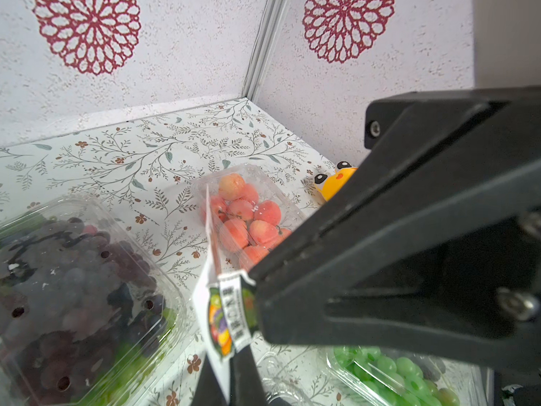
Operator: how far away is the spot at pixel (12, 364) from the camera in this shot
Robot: 0.155 m from the camera.
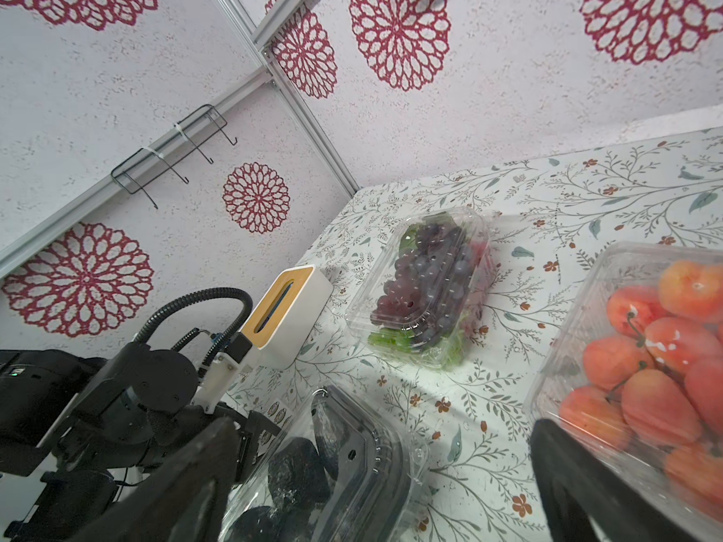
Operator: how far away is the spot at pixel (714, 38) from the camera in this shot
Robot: 0.320 m from the camera.
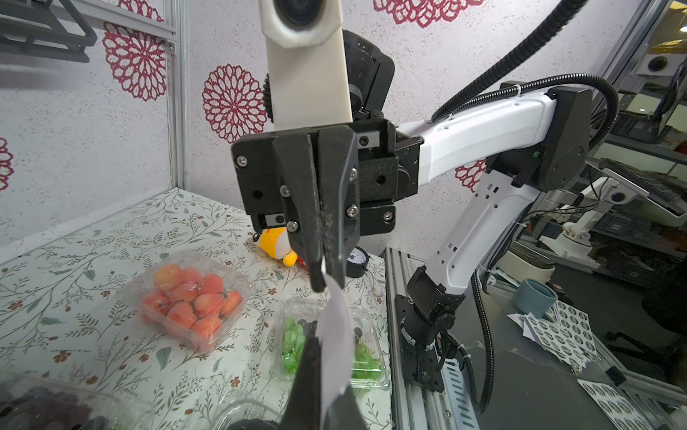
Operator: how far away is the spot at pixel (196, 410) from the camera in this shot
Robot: 0.314 m from the camera.
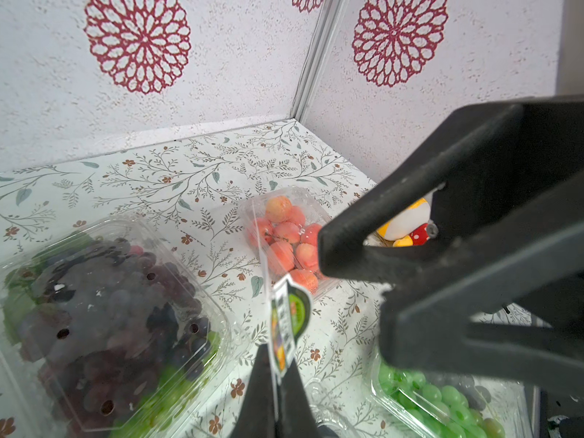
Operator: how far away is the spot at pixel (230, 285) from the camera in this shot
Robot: 0.335 m from the camera.
